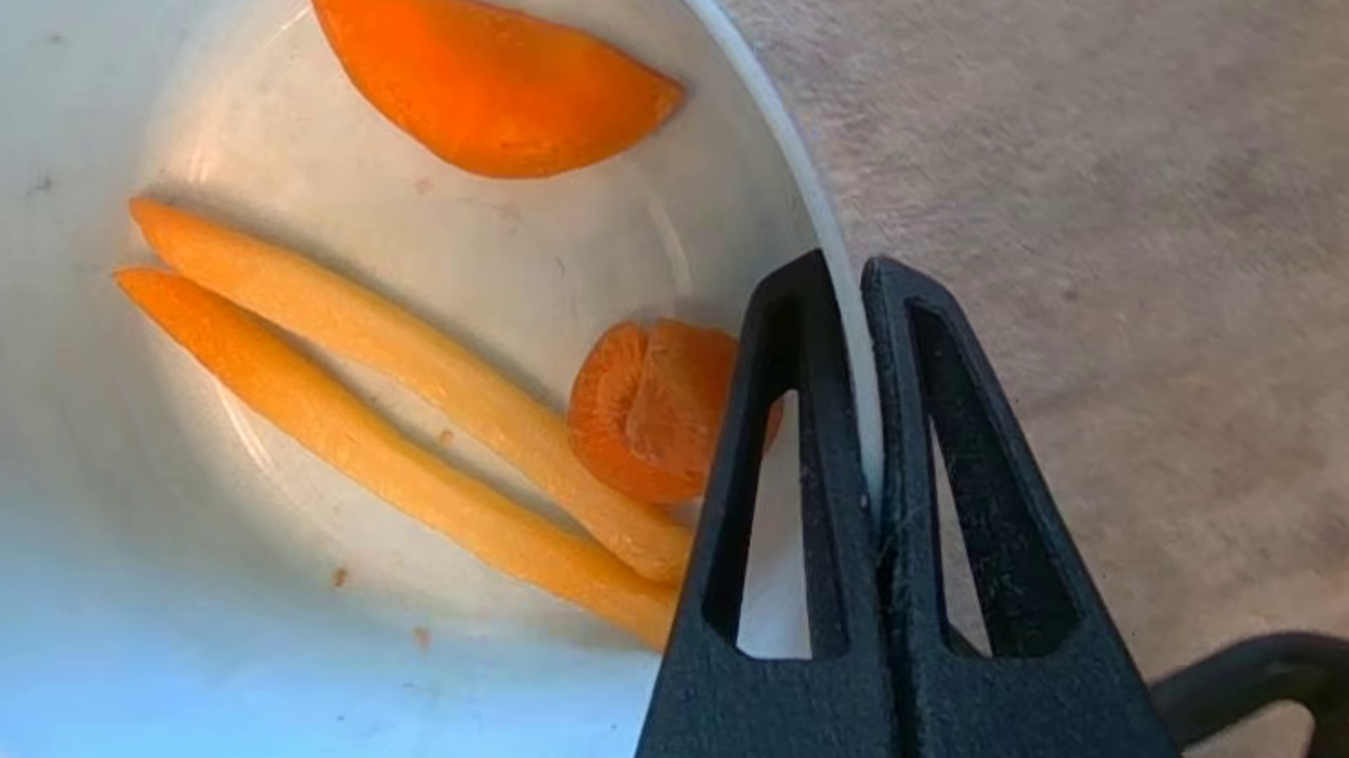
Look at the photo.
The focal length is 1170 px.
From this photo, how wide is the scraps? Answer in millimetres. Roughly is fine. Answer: Approximately 20 millimeters.
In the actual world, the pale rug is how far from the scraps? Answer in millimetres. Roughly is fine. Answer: Approximately 649 millimeters.
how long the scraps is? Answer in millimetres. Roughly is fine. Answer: Approximately 40 millimeters.
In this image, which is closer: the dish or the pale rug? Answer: The dish.
